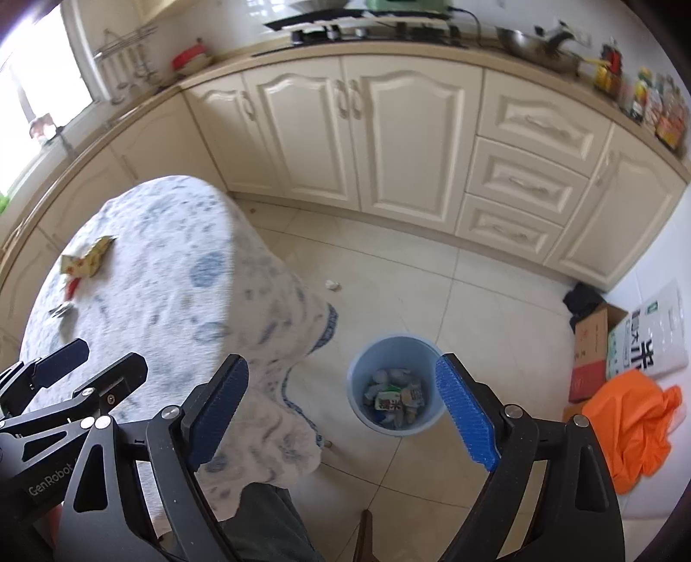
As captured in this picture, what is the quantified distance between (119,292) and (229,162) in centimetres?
114.9

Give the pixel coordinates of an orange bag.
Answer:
(635, 419)

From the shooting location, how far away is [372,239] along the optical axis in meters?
1.104

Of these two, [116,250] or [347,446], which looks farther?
[347,446]

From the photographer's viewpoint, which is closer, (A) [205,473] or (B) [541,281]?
(A) [205,473]

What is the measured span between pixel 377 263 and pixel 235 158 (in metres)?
0.832

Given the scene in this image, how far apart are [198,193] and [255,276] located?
152mm

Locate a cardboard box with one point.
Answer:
(589, 346)

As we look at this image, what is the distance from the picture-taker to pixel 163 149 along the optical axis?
34.09 inches

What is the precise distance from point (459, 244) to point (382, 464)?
0.861 m

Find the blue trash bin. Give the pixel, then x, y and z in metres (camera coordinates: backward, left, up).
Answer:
(395, 391), at (-0.709, -0.161, -0.307)

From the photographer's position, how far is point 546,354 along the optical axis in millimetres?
731

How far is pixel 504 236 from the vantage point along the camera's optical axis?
32.87 inches

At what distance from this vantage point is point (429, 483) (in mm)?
589

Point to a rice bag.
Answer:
(648,341)

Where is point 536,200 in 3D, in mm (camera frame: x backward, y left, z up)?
(-648, -627, 264)

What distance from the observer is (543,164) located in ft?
1.773

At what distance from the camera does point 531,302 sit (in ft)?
2.774

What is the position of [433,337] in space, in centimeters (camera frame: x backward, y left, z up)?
(-84.8, -31.7, -18.0)

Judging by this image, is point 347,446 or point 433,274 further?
point 433,274

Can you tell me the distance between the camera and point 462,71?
0.455 m

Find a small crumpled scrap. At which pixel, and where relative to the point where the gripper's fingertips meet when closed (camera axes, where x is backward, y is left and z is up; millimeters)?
[332, 285], offset (-867, 26, 32)
